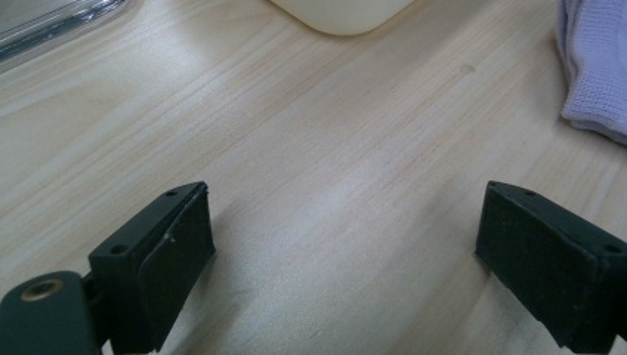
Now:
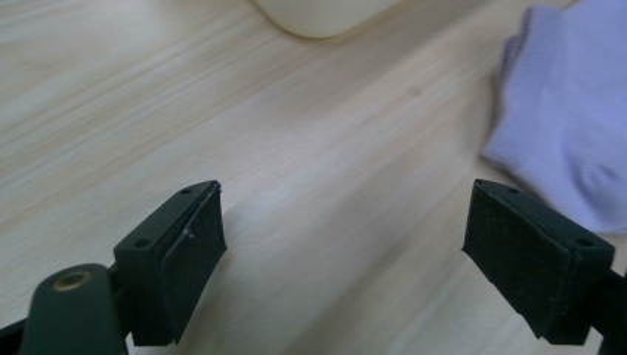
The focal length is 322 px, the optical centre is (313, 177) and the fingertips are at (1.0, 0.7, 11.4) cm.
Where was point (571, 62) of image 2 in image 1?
out of view
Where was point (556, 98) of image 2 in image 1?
out of view
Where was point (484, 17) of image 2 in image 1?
out of view
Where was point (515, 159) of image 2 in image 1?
[607, 111]
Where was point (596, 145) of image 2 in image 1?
out of view
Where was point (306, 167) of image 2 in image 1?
[369, 157]
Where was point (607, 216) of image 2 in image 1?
out of view
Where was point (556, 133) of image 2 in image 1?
out of view
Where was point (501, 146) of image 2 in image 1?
[586, 100]
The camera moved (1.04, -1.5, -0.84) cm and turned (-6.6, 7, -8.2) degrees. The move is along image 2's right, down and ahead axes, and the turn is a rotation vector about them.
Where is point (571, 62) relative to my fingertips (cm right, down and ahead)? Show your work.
Same point in image 1: out of view, so can't triangulate
Estimated depth ≈ 16.4 cm
Right of the camera ≈ 13.3 cm
Down from the camera ≈ -5.9 cm
From the fingertips = (right, down, depth) - fingertips = (13.3, -5.9, 16.4) - (1.0, 0.7, 11.4) = (12.3, -6.6, 5.0) cm
If I closed now, would that point be between the fingertips? no
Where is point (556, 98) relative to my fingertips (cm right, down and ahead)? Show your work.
Same point in image 1: out of view, so can't triangulate
Estimated depth ≈ 14.9 cm
Right of the camera ≈ 11.4 cm
Down from the camera ≈ -3.7 cm
From the fingertips = (right, down, depth) - fingertips = (11.4, -3.7, 14.9) - (1.0, 0.7, 11.4) = (10.4, -4.4, 3.5) cm
If I closed now, would that point be between the fingertips? no
